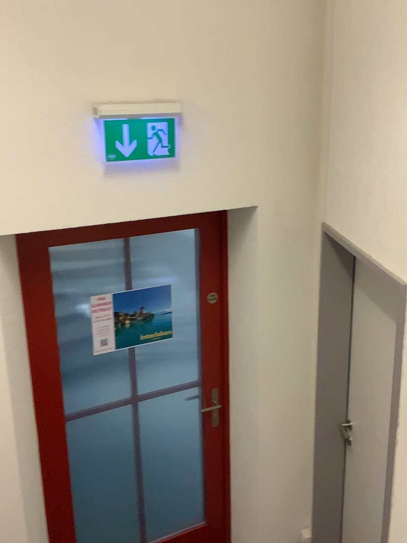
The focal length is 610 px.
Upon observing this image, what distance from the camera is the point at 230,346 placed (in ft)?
10.1

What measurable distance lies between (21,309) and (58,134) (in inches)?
30.2

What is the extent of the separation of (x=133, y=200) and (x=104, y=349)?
82 cm

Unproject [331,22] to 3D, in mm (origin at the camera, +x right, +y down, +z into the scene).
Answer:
(538, -1049, 2556)

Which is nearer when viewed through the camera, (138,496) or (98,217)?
(98,217)

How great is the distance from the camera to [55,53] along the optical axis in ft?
7.16

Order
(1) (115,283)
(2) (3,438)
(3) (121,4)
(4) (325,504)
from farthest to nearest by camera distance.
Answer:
(4) (325,504), (1) (115,283), (2) (3,438), (3) (121,4)

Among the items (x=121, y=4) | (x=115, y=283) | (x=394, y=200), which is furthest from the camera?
(x=115, y=283)

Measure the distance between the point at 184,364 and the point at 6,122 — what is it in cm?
157

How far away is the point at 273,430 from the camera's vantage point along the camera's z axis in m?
3.10

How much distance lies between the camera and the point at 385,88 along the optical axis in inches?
77.7

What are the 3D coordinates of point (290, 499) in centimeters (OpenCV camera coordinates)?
(47, 123, 327)

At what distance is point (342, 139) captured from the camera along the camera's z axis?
8.10 ft

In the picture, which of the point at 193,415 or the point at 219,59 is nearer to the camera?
the point at 219,59

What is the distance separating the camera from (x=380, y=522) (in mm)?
2206

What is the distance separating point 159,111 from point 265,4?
2.14 ft

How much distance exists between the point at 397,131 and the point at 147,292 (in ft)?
4.98

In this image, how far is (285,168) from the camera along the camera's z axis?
2.76 m

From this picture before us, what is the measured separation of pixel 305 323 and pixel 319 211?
23.2 inches

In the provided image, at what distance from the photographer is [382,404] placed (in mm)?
2727

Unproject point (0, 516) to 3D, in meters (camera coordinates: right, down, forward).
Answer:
(-0.84, 1.01, 2.53)

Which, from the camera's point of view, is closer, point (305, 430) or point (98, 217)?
point (98, 217)

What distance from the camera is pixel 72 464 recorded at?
119 inches
